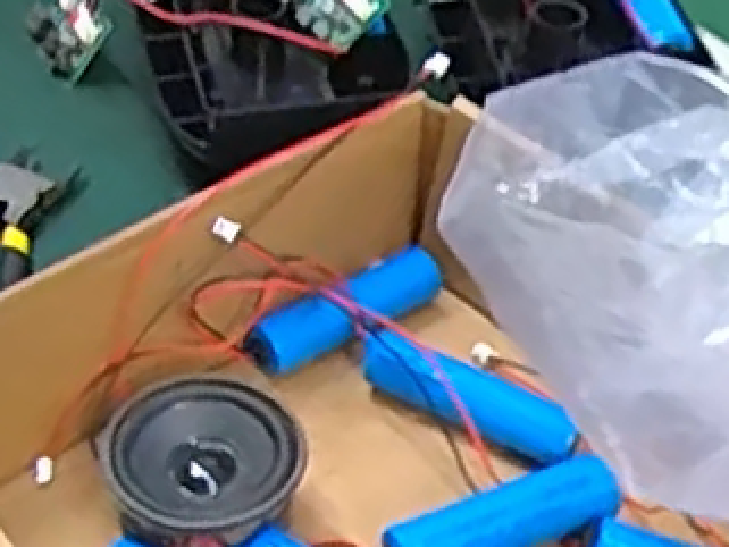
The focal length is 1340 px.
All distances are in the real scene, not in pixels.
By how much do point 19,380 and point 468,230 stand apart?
14.1cm

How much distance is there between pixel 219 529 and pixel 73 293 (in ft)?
0.254

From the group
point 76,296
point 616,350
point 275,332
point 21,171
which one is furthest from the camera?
point 21,171

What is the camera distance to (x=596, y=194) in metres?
0.326

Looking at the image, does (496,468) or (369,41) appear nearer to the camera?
(496,468)

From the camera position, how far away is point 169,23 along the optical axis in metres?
0.524

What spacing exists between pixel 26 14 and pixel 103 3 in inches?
2.41

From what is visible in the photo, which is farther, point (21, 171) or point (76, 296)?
point (21, 171)

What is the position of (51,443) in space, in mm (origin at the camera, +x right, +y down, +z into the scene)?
(-94, 51, 397)

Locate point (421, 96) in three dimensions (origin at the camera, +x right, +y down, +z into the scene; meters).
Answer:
(0.018, -0.057, 0.439)

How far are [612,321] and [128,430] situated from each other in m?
0.157

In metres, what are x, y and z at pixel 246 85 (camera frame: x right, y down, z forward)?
(-0.048, -0.077, 0.548)

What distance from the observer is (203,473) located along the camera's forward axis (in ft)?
1.238

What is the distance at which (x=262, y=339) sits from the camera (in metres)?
0.417

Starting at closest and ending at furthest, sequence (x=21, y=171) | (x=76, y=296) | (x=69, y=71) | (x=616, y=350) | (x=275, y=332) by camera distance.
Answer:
(x=616, y=350) < (x=76, y=296) < (x=275, y=332) < (x=21, y=171) < (x=69, y=71)

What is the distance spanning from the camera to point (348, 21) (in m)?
0.514

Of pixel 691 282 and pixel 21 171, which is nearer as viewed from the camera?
pixel 691 282

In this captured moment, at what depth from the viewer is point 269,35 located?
1.734 feet

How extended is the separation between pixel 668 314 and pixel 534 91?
0.143 metres

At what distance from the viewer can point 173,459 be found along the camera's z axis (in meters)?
0.376

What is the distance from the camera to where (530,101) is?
1.321 feet

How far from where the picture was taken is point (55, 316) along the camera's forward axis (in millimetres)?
372

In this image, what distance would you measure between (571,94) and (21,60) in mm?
262
